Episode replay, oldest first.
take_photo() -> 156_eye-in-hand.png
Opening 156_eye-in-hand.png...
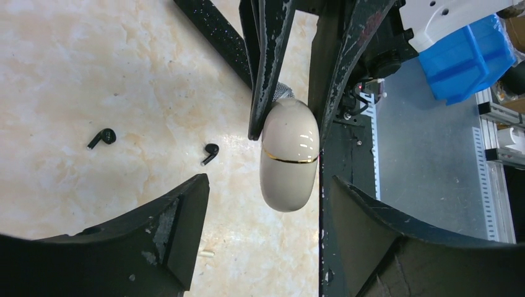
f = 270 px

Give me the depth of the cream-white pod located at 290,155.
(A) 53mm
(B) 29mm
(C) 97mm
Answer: (C)
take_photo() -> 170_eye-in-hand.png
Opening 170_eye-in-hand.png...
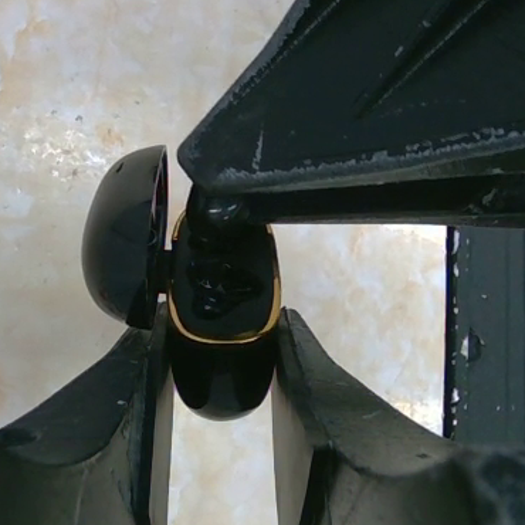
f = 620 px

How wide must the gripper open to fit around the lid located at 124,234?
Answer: 15mm.
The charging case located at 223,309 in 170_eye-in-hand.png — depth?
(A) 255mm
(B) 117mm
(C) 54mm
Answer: (B)
